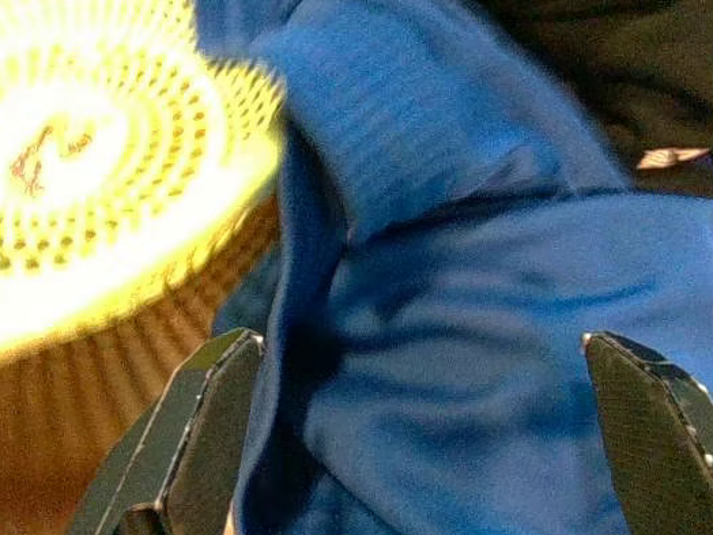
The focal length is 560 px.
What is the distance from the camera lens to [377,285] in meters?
0.161

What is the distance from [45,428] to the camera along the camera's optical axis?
0.224 meters

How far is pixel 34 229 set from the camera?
0.797 ft

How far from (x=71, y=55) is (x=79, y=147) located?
0.057 meters

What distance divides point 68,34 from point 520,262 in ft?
0.854

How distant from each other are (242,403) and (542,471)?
0.075 metres

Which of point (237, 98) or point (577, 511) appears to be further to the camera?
point (237, 98)

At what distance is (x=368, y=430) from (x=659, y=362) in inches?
3.13

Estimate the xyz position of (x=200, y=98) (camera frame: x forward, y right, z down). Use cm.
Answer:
(26.0, -7.2, -7.8)

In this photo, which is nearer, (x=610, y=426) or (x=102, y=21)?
(x=610, y=426)

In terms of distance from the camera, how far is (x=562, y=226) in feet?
0.488

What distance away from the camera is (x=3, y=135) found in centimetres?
26.8

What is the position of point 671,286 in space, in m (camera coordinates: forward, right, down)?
(0.137, 0.081, 0.005)

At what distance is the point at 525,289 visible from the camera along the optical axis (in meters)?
0.148

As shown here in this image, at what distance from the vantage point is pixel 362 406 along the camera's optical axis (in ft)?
0.492

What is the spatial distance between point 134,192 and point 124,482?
7.76 inches

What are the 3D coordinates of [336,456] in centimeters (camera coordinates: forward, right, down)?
(14.5, -0.5, 5.0)

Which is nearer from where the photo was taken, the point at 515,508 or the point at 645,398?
the point at 645,398

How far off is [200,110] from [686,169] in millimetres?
202

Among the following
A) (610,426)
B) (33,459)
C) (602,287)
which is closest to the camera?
(610,426)

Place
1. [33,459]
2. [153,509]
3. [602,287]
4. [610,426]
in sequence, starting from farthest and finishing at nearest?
[33,459]
[602,287]
[610,426]
[153,509]

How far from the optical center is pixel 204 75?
10.44 inches

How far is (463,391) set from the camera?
14.4 centimetres
